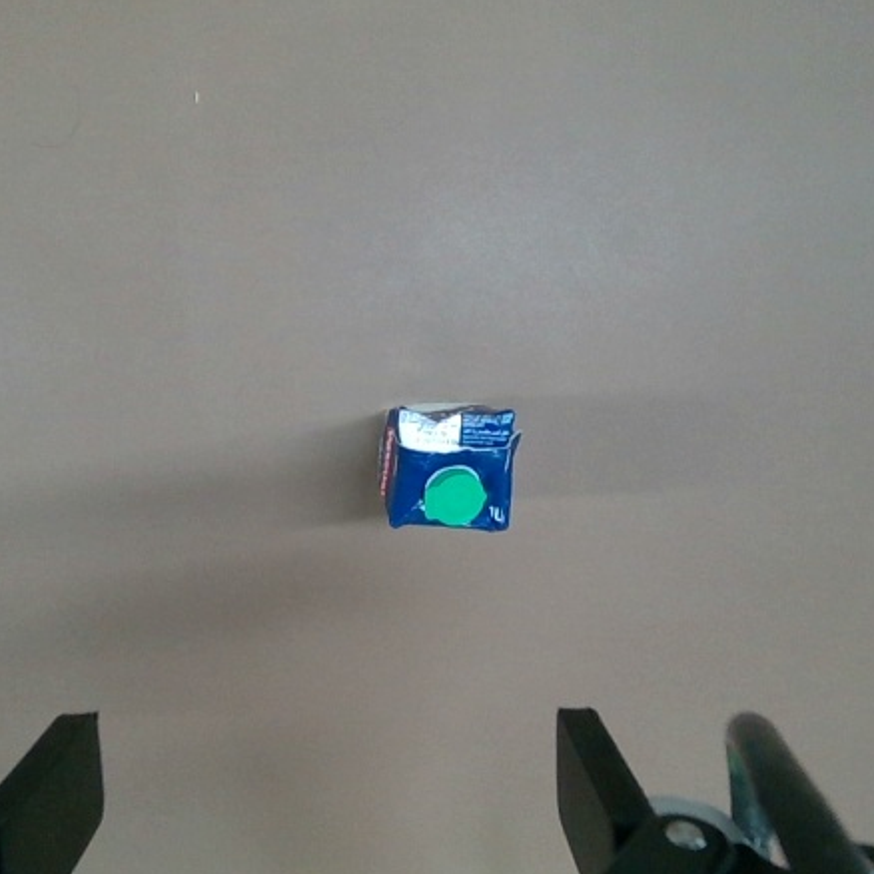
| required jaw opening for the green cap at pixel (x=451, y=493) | 1.3 inches |
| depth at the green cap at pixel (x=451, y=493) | 16.7 inches |
